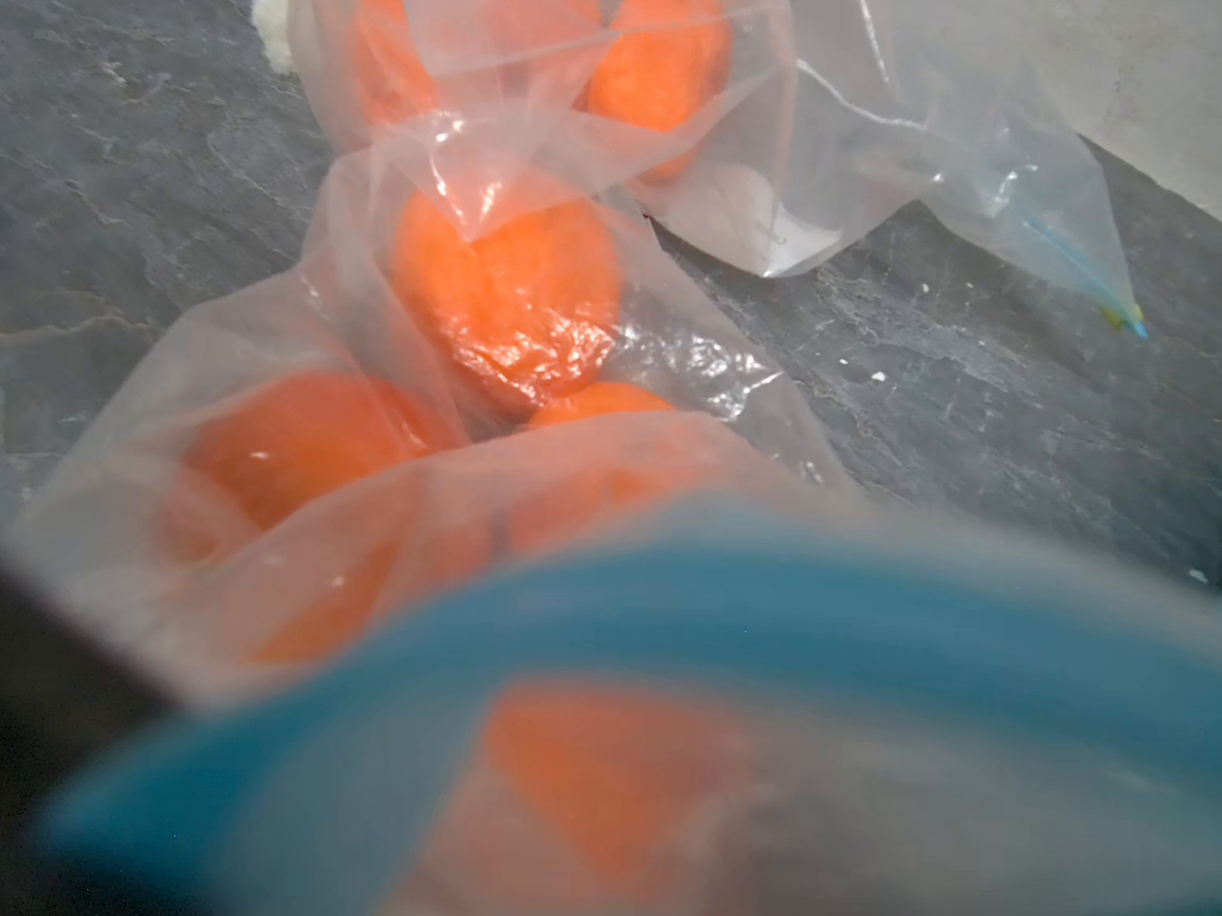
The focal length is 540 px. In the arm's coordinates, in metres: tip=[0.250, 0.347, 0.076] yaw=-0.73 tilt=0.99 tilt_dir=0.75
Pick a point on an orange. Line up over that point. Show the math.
Orange: pixel (511, 298)
Where the gripper would land: (540, 795)
Offset right in the picture ~ -0.017 m
Offset up in the picture ~ 0.121 m
Picture right, in the arm's axes = (cos(yaw), sin(yaw)) = (cos(-0.73), sin(-0.73)) = (0.745, -0.667)
Picture up, in the arm's axes = (-sin(yaw), cos(yaw)) = (0.667, 0.745)
Move = offset right * picture right + offset up * picture up = -0.017 * (0.745, -0.667) + 0.121 * (0.667, 0.745) = (0.068, 0.101) m
Goal = tip + move = (0.250, 0.347) + (0.068, 0.101) = (0.318, 0.448) m
Distance to move = sqrt(0.068**2 + 0.101**2) = 0.122 m
Lined up before the move (within 0.02 m)? 0.122 >= 0.02, so no
